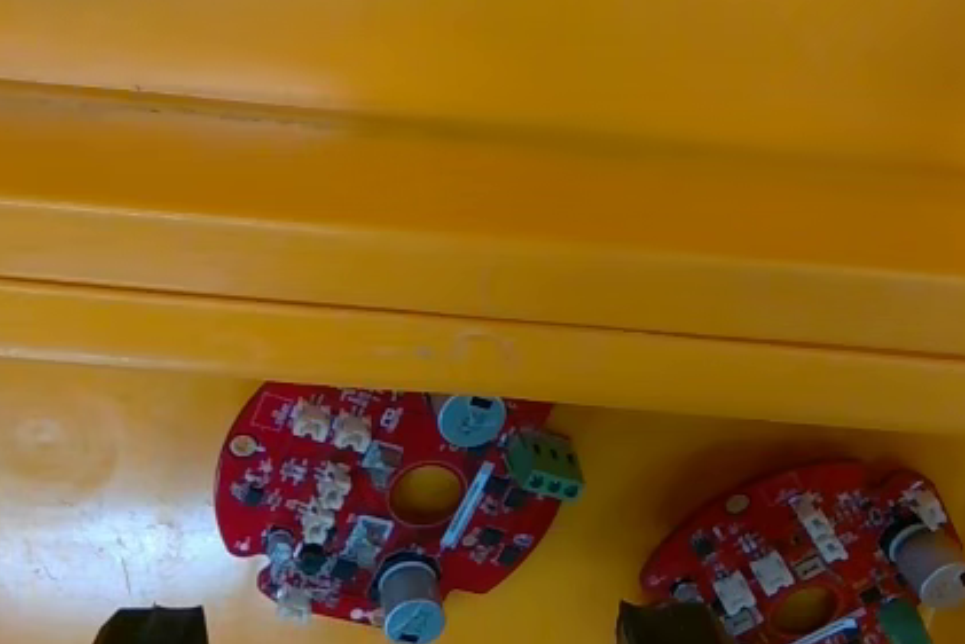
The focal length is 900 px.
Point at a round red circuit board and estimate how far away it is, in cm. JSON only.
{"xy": [301, 464], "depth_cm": 22.6}
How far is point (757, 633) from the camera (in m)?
0.250
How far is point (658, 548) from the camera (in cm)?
23.5
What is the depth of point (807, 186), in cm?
19.7
